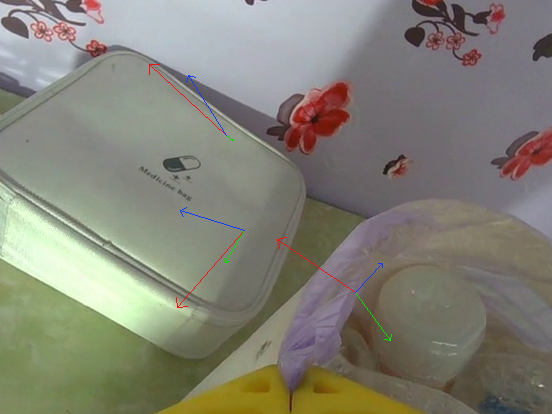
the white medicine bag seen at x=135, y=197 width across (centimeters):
26
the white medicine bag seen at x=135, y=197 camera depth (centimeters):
35
